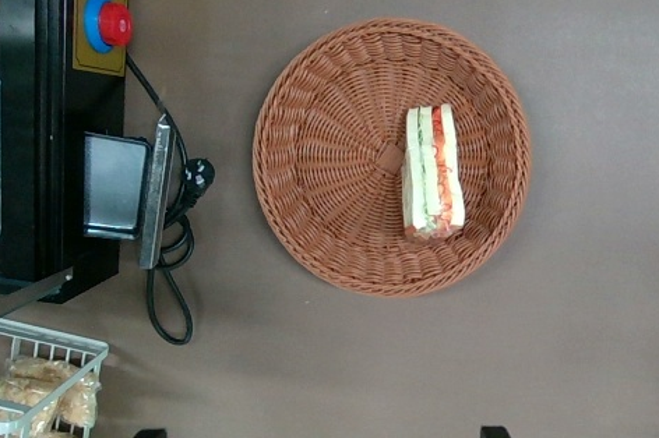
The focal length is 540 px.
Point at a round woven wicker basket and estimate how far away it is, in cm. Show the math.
Position in the image: (330, 138)
Edge pixels: (391, 18), (391, 295)
Apparent size = 295 − 18 = 277 px
Physical size ≈ 28.9 cm
Depth = focal length × physical size / apparent size = 540 × 28.9 / 277 = 56.3 cm
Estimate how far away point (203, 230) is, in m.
0.64
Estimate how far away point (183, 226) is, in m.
0.63
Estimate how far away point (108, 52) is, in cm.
54.8
